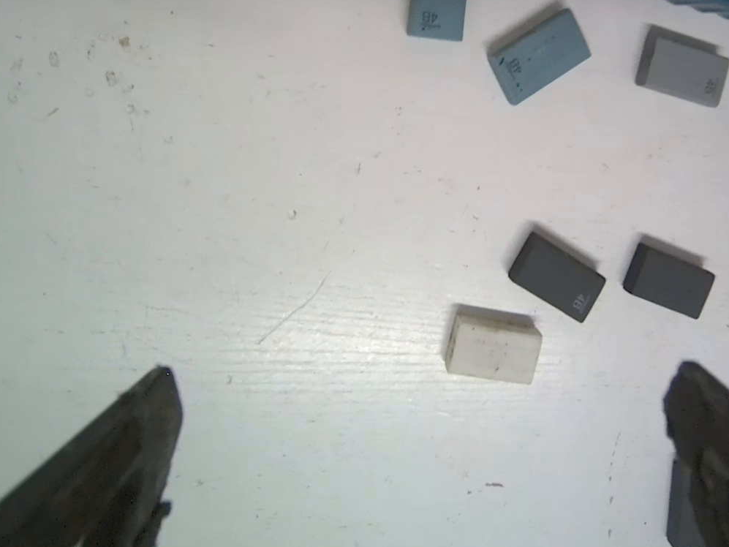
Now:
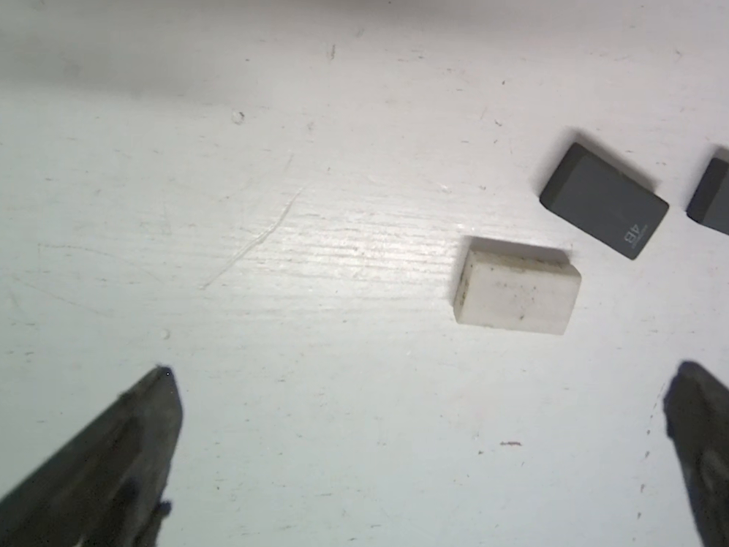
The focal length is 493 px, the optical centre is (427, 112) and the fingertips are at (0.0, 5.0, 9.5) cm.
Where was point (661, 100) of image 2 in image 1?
[595, 199]
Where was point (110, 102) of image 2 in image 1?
[206, 204]
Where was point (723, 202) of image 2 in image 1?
[648, 277]
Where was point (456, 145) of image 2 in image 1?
[445, 233]
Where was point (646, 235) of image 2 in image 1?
[589, 303]
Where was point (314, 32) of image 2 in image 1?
[346, 155]
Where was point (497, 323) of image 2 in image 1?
[478, 374]
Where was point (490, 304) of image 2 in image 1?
[472, 357]
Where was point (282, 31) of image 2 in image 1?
[325, 154]
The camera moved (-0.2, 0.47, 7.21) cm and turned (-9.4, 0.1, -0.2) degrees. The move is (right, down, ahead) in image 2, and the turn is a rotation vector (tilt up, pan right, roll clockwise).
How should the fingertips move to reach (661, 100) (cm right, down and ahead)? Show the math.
In image 1: (595, 199)
Lens distortion: small
Corrected for the turn = (595, 199) rotated by (9.4, -0.1, 0.2) degrees = (591, 118)
Disparity in x = 591 - 661 = -70 px
Pixels from centre = 591 - 427 = 164 px
Depth = (focal length * move right - pixels from centre * move ahead) / disparity = (493 * (-0.2) - 164 * 7.21) / (-70) = (-98.6 - 1182.44) / (-70) = -1281.04 / (-70) = 18.3 cm
Right of the camera = (x - centre x) * depth / focal length = (661 - 427) * 18.3 / 493 = 8.7 cm
Down from the camera = (y - centre y) * depth / focal length = (100 - 112) * 18.3 / 493 = -0.4 cm
Offset = (right, down, depth) - fingertips = (8.7, -0.4, 18.3) - (0.0, 5.0, 9.5) = (8.7, -5.4, 8.8) cm
Between the fingers? no
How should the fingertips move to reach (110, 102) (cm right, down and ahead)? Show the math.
In image 1: (206, 204)
Lens distortion: small
Corrected for the turn = (206, 204) rotated by (9.4, -0.1, 0.2) degrees = (208, 121)
Disparity in x = 208 - 110 = 98 px
Pixels from centre = 208 - 427 = -219 px
Depth = (focal length * move right - pixels from centre * move ahead) / disparity = (493 * (-0.2) - (-219) * 7.21) / 98 = (-98.6 - (-1578.99)) / 98 = 1480.39 / 98 = 15.1 cm
Right of the camera = (x - centre x) * depth / focal length = (110 - 427) * 15.1 / 493 = -9.7 cm
Down from the camera = (y - centre y) * depth / focal length = (102 - 112) * 15.1 / 493 = -0.3 cm
Offset = (right, down, depth) - fingertips = (-9.7, -0.3, 15.1) - (0.0, 5.0, 9.5) = (-9.7, -5.3, 5.6) cm
Between the fingers? no
